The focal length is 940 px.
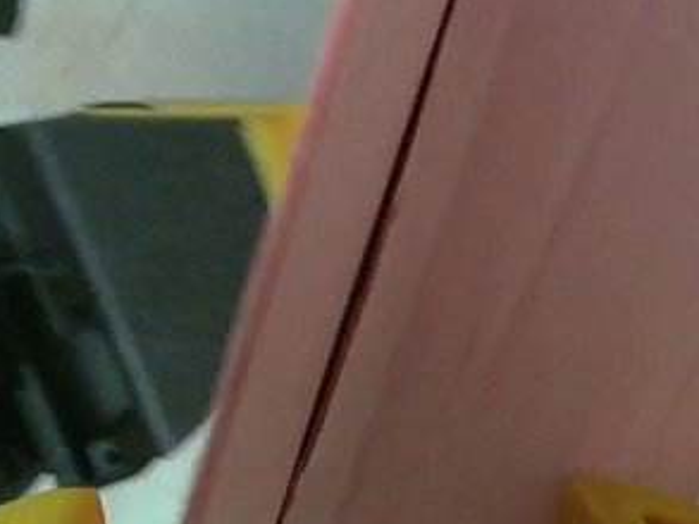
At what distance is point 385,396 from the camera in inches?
3.41

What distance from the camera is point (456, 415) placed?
3.51 inches

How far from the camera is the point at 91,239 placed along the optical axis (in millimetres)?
148

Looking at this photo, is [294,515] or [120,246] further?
[120,246]

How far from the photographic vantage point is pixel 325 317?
7.8 centimetres

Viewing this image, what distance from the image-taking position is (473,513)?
0.094 meters

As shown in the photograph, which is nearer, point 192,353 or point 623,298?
point 623,298

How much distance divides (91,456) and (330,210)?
4.26 inches

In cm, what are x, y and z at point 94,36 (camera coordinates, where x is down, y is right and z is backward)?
(-10.2, -11.6, -41.3)

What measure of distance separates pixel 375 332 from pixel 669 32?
1.41 inches

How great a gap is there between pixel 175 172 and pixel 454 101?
0.258 feet

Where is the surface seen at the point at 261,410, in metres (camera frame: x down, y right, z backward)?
(0.012, -0.007, -0.075)

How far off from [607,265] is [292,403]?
3.1 cm

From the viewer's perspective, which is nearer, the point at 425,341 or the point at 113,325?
the point at 425,341

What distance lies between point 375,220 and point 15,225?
0.307 ft

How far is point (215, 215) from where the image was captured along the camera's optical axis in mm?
148

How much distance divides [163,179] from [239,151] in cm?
1.3

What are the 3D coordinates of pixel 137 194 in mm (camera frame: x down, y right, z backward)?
(-11, -34, -147)

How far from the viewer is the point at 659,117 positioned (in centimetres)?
8.1

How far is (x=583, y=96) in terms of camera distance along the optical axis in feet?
0.258

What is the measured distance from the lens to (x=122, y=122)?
145 mm
